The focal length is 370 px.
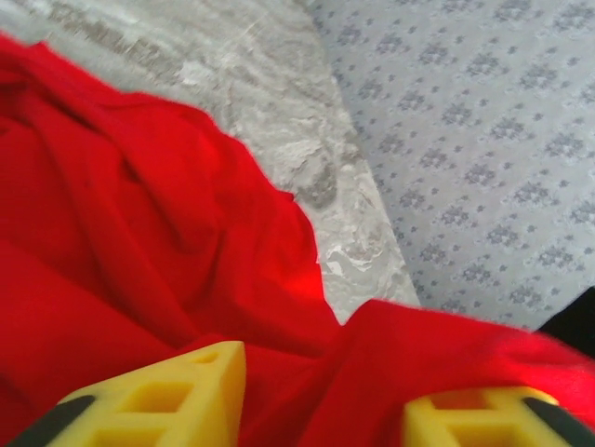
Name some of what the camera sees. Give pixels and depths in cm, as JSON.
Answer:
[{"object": "t-shirt", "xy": [139, 251], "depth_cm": 23.0}]

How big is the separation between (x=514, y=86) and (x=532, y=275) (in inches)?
12.72

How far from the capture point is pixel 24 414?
17.0 centimetres

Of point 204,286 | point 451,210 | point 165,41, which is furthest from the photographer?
point 451,210

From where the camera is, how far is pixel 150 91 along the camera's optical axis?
1.118ft

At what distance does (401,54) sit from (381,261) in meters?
0.387

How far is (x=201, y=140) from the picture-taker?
12.37 inches

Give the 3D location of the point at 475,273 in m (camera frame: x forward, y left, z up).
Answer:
(0.686, -0.328, -0.093)

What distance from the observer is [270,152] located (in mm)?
458

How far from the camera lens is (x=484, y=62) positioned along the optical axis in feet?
1.992

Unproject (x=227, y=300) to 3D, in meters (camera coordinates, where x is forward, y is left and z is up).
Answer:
(0.269, 0.055, -0.056)

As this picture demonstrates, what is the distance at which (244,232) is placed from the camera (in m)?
0.310

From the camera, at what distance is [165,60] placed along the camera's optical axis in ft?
1.208

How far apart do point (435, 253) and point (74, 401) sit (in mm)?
724

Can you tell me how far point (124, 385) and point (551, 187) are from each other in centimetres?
69.4

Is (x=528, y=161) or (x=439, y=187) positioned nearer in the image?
(x=528, y=161)

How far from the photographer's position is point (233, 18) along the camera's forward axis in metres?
0.482

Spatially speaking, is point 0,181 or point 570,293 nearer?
point 0,181
